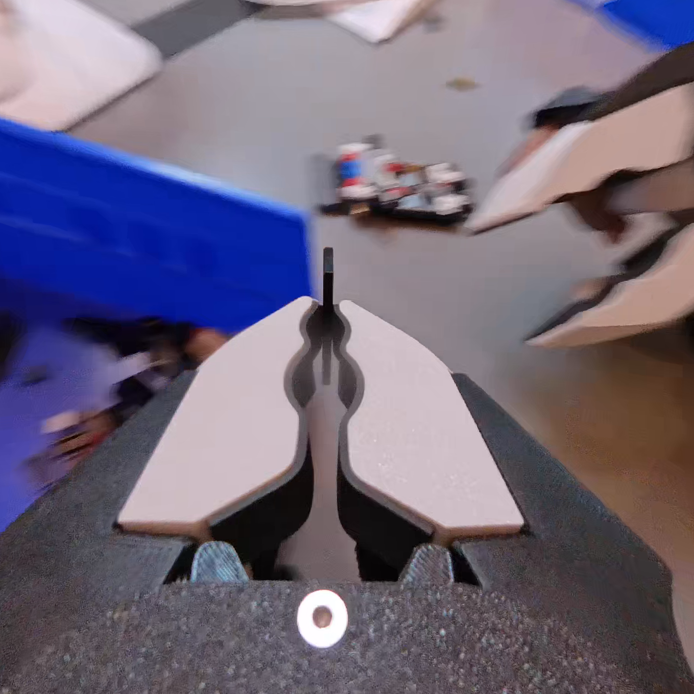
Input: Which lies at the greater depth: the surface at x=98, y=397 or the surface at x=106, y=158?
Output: The surface at x=98, y=397
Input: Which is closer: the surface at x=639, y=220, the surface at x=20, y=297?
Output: The surface at x=20, y=297
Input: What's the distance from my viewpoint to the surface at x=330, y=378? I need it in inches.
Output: 9.4 inches
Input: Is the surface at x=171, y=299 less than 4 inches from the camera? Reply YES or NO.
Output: NO
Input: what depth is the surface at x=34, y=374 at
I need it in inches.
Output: 7.7 inches
